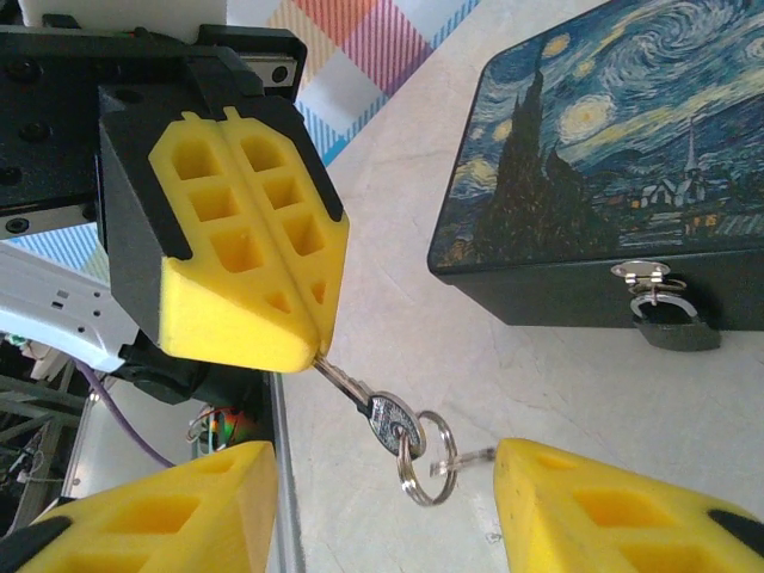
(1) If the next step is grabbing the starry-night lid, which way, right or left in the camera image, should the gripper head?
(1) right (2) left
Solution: 1
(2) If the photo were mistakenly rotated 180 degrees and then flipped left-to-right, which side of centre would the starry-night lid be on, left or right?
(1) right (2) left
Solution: 1
